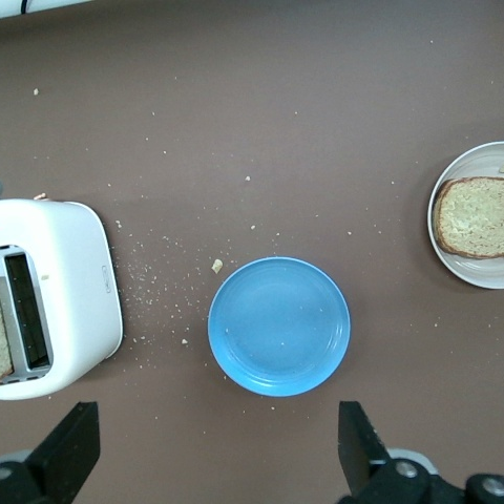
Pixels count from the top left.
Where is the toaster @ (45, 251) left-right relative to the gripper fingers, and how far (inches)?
Left: 8.1 in
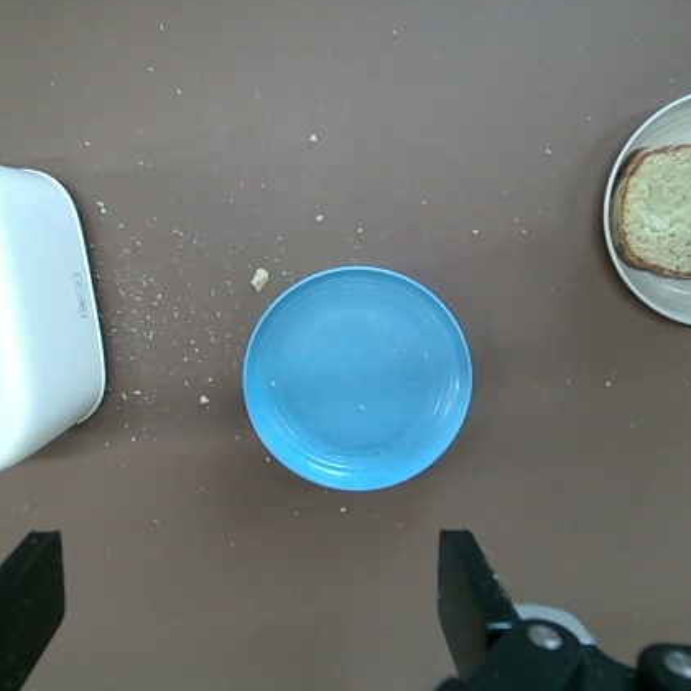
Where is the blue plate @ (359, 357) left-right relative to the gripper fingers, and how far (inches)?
Right: 2.7 in
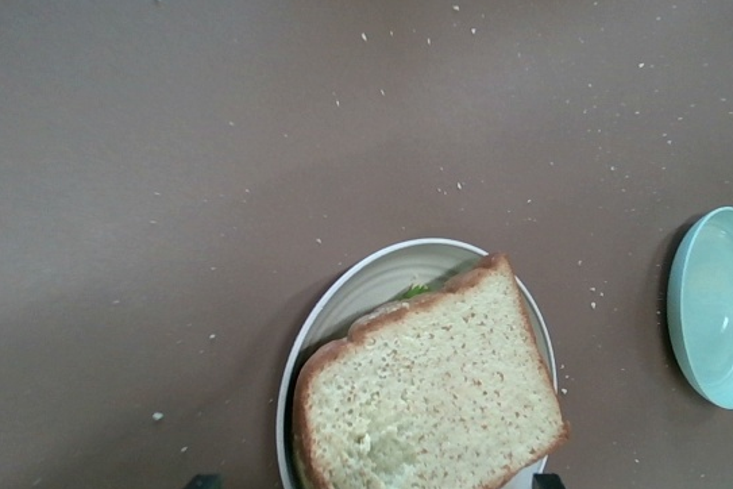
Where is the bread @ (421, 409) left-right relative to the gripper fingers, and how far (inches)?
Right: 0.6 in
